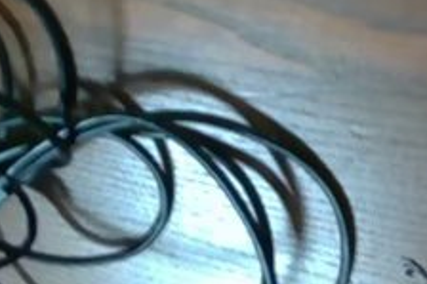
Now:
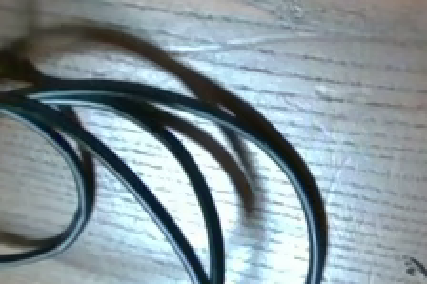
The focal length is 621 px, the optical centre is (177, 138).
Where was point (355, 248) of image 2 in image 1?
[377, 256]
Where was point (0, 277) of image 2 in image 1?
[79, 278]
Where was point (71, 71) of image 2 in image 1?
[158, 107]
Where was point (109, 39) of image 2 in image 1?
[191, 84]
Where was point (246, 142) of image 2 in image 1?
[295, 167]
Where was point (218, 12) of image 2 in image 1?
[277, 68]
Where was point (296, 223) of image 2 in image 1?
[330, 235]
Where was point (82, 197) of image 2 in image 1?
[158, 209]
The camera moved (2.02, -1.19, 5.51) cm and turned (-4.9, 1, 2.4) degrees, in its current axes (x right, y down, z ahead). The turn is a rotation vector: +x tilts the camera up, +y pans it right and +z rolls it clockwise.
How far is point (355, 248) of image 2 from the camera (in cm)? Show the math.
Match in image 1: (377, 256)
Lens distortion: small
Corrected for the turn = (377, 256) rotated by (4.9, -1, -2.4) degrees = (366, 193)
Parallax in y = 193 − 248 = -55 px
Pixels from centre = 193 − 138 = 55 px
Depth = (focal length × move down − pixels from centre × move ahead) ÷ parallax = (621 × (-1.19) − 55 × 5.51) ÷ (-55) = (-738.99 − 303.05) ÷ (-55) = -1042.04 ÷ (-55) = 18.9 cm
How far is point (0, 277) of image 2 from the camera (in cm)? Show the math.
Match in image 1: (79, 278)
Lens distortion: small
Corrected for the turn = (79, 278) rotated by (4.9, -1, -2.4) degrees = (74, 228)
Parallax in x = 74 − 0 = 74 px
Pixels from centre = 74 − 177 = -103 px
Depth = (focal length × move right − pixels from centre × move ahead) ÷ parallax = (621 × 2.02 − (-103) × 5.51) ÷ 74 = (1254.42 − (-567.53)) ÷ 74 = 1821.95 ÷ 74 = 24.6 cm
